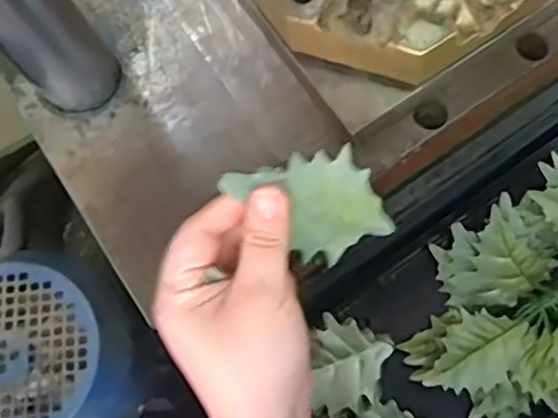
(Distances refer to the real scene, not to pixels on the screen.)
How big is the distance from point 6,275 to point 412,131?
1.261 feet

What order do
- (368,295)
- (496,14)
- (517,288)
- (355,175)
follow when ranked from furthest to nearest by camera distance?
1. (368,295)
2. (517,288)
3. (496,14)
4. (355,175)

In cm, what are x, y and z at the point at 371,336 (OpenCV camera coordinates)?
(6.0, 8.2, 40.1)

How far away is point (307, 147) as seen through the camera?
0.401 metres

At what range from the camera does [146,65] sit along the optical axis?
429mm

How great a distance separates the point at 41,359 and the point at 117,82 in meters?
0.263

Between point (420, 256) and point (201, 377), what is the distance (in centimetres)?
25.0

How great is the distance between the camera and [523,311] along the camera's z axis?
41.8 cm

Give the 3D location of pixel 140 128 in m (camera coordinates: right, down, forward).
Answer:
(-0.086, -0.051, 0.418)

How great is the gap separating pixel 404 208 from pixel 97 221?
0.657ft

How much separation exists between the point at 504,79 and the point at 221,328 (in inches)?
9.67

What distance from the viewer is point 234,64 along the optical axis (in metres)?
0.421

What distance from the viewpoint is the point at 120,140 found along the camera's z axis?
1.363 ft

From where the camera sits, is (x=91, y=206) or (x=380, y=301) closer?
(x=91, y=206)

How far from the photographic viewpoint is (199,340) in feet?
0.970

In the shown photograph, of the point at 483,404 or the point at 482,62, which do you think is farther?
the point at 483,404

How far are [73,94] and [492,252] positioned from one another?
311 millimetres

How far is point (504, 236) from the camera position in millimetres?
469

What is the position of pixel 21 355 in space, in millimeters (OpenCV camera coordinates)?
(-211, 122, 566)

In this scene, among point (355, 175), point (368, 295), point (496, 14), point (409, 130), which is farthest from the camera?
point (368, 295)

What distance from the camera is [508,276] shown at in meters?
0.450

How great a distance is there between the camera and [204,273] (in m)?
0.307

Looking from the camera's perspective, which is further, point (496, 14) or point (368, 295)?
point (368, 295)
